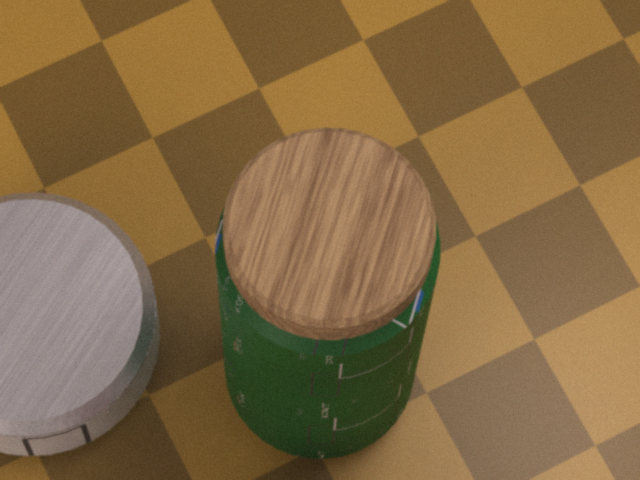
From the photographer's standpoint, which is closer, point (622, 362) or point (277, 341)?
point (277, 341)

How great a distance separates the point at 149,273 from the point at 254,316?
11.6 centimetres

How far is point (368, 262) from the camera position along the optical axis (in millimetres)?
587

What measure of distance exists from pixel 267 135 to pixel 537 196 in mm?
99

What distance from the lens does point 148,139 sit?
758 millimetres

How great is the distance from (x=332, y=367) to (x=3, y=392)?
134 mm

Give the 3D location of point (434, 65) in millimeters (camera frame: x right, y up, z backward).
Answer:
(42, 63, -770)

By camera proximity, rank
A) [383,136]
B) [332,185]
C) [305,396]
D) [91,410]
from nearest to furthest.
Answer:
[332,185]
[305,396]
[91,410]
[383,136]

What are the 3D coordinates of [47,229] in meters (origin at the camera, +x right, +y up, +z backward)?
(-0.091, 0.004, -0.708)

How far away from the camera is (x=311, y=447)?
69.9 cm

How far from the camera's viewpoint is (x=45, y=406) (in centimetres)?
68.8

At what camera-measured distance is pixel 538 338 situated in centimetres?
73.6

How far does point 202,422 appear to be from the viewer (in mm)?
723

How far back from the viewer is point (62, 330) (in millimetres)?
697

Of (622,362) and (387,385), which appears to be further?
(622,362)

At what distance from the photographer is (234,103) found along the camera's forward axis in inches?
30.04

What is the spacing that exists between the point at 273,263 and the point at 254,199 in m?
0.020
